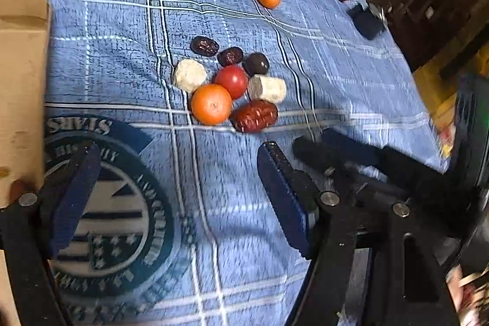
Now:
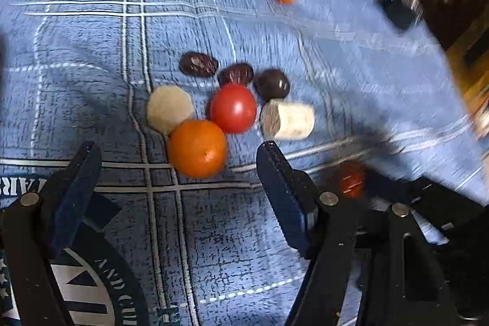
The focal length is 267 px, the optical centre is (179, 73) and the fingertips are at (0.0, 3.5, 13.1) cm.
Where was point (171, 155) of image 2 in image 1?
[192, 106]
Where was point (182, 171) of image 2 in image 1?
[197, 117]
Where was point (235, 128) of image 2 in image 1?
[232, 90]
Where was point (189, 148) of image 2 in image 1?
[205, 102]
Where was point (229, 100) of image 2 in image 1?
[229, 73]
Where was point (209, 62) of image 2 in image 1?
[213, 44]
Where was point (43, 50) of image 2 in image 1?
[92, 25]
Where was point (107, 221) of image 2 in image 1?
[143, 148]
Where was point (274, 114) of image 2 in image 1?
[258, 84]
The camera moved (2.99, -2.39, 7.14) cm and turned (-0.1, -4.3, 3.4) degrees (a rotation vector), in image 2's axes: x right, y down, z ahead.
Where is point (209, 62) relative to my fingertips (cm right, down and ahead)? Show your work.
Match in image 1: (213, 44)
Lens distortion: small
Without the rotation = (213, 44) rotated by (0.1, 4.3, -3.4) degrees = (232, 41)
Shift in x = 232 - 209 = 23 px
Pixels from centre = 232 - 179 = 53 px
Depth = (focal length * move right - pixels from centre * move ahead) / shift = (267 * 2.99 - 53 * 7.14) / 23 = (798.33 - 378.42) / 23 = 419.91 / 23 = 18.3 cm
Right of the camera = (x - centre x) * depth / focal length = (209 - 179) * 18.3 / 267 = 2.1 cm
Down from the camera = (y - centre y) * depth / focal length = (62 - 73) * 18.3 / 267 = -0.8 cm
From the fingertips = (right, down, depth) - fingertips = (2.1, -0.8, 18.3) - (0.0, 3.5, 13.1) = (2.1, -4.3, 5.2) cm
Between the fingers? no
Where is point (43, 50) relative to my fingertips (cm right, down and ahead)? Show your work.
Match in image 1: (92, 25)
Lens distortion: too large to triangulate
Estimated depth ~ 16.7 cm
Right of the camera ~ -9.4 cm
Down from the camera ~ -1.6 cm
From the fingertips = (right, down, depth) - fingertips = (-9.4, -1.6, 16.7) - (0.0, 3.5, 13.1) = (-9.4, -5.1, 3.6) cm
Between the fingers? no
